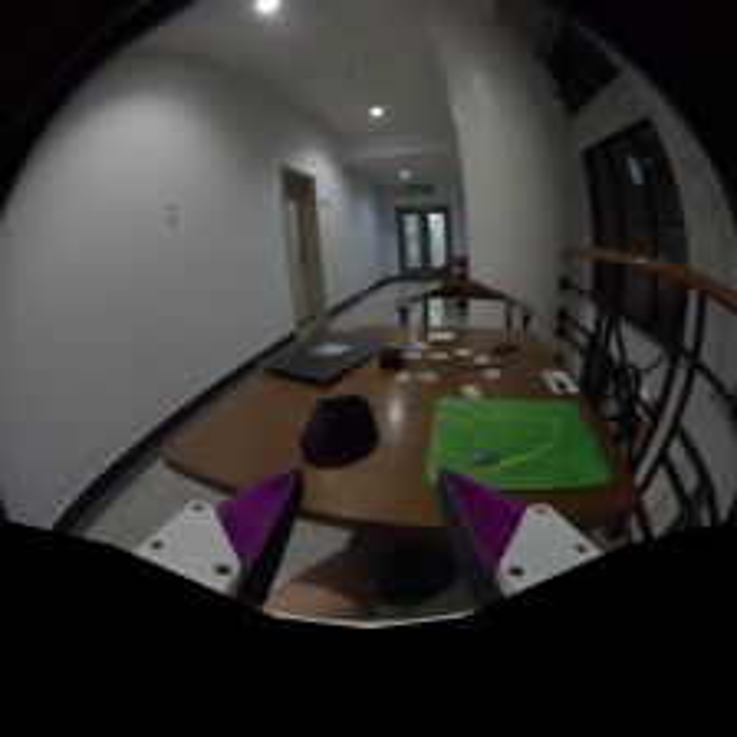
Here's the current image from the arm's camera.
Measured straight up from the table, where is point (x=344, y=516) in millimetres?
0 mm
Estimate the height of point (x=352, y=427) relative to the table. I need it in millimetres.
37 mm
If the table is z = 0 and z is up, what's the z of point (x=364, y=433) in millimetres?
25 mm
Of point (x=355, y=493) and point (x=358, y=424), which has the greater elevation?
point (x=358, y=424)
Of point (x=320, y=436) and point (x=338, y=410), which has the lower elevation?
point (x=320, y=436)
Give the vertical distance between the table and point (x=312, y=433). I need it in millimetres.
37 mm
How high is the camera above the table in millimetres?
251 mm
